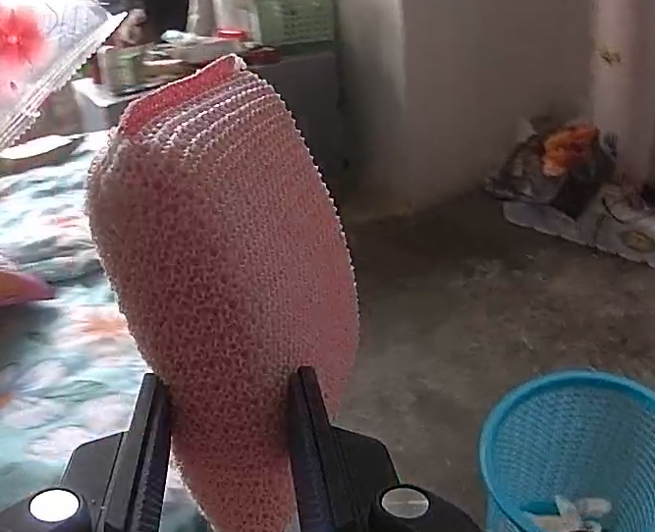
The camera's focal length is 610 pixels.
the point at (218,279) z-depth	4 in
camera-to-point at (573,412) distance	27 in
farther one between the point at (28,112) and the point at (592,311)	the point at (592,311)
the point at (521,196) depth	51 in
